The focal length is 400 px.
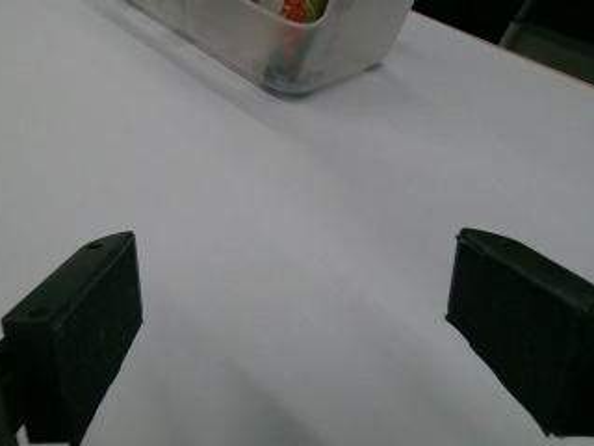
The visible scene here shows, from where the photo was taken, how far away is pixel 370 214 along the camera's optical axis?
211mm

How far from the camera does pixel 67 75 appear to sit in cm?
24.6

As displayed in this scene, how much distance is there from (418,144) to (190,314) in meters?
0.19

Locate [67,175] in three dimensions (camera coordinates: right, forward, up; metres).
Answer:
(-0.111, 0.186, 0.023)

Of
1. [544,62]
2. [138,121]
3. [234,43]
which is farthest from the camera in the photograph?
[544,62]

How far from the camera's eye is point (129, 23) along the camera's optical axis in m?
0.31

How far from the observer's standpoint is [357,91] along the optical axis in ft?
0.98

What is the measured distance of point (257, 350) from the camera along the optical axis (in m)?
0.15

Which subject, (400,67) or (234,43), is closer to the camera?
(234,43)

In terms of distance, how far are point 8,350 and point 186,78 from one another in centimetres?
24.2

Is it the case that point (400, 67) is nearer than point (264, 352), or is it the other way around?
point (264, 352)

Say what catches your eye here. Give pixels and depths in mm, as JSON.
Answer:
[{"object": "tray", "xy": [305, 51], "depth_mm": 243}]

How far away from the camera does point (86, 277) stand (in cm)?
7.1

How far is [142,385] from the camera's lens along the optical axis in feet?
0.43

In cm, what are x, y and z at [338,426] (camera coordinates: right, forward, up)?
(1.4, 13.6, -6.8)

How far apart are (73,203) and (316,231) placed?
4.46 inches

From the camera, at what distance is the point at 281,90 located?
26.8cm

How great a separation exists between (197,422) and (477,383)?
105 millimetres
